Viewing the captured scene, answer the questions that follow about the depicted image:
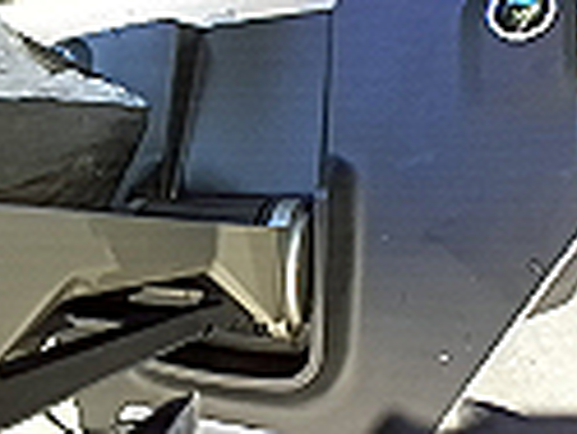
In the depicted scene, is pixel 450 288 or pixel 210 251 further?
pixel 450 288

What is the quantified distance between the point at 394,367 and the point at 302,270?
12.0 cm

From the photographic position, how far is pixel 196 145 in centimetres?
48.3

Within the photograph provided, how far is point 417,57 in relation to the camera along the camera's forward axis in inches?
15.61

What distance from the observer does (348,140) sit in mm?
399

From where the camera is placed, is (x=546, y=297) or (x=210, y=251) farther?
(x=546, y=297)

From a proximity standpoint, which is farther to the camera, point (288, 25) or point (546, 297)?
point (288, 25)

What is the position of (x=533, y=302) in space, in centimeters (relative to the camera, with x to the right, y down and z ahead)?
(20.0, 7.0, 34.6)

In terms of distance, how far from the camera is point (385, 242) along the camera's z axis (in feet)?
1.234

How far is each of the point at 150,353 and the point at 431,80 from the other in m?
0.337

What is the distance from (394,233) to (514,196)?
105 mm

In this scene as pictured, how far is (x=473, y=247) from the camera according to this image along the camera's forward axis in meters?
0.364

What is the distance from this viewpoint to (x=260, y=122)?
0.458m

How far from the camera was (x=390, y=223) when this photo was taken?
37.8 cm

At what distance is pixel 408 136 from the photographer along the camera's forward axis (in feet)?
1.273

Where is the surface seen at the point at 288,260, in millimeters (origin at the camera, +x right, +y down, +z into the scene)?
(0, 34, 321)

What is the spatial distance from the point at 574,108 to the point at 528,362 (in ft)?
1.378
